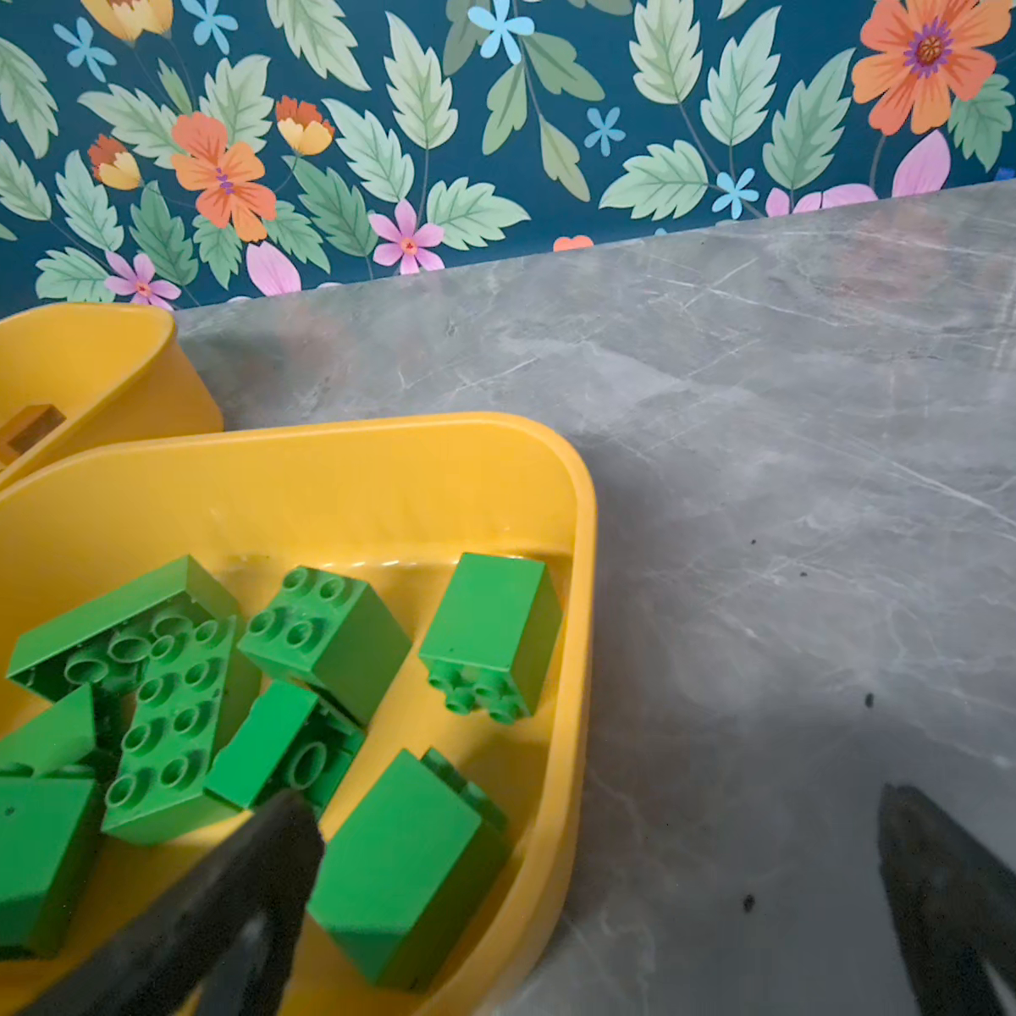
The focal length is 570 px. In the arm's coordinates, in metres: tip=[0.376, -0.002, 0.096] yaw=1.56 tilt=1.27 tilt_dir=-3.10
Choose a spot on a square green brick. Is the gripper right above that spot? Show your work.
Square green brick: at (495, 626)
Spot straight below the gripper: (636, 922)
Error right in the picture ≈ -0.036 m
Error up in the picture ≈ 0.067 m
Picture right, in the arm's axes = (cos(yaw), sin(yaw)) = (cos(1.56), sin(1.56)) = (0.011, 1.000)
Picture up, in the arm's axes = (-sin(yaw), cos(yaw)) = (-1.000, 0.011)
Move = error right × picture right + error up × picture up = -0.036 × (0.011, 1.000) + 0.067 × (-1.000, 0.011) = (-0.067, -0.035) m
Goal = tip + move = (0.376, -0.002) + (-0.067, -0.035) = (0.309, -0.037) m
Length of the move = √((-0.067)² + (-0.035)²) = 0.076 m
Lined up (within 0.02 m)? 0.076 ≥ 0.02, so no
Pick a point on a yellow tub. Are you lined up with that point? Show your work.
Yellow tub: at (371, 502)
Spot straight below the gripper: (636, 922)
Error right in the picture ≈ -0.093 m
Error up in the picture ≈ 0.126 m
Picture right, in the arm's axes = (cos(yaw), sin(yaw)) = (cos(1.56), sin(1.56)) = (0.011, 1.000)
Picture up, in the arm's axes = (-sin(yaw), cos(yaw)) = (-1.000, 0.011)
Move = error right × picture right + error up × picture up = -0.093 × (0.011, 1.000) + 0.126 × (-1.000, 0.011) = (-0.127, -0.092) m
Goal = tip + move = (0.376, -0.002) + (-0.127, -0.092) = (0.249, -0.094) m
Length of the move = √((-0.127)² + (-0.092)²) = 0.157 m
Lined up (within 0.02 m)? 0.157 ≥ 0.02, so no
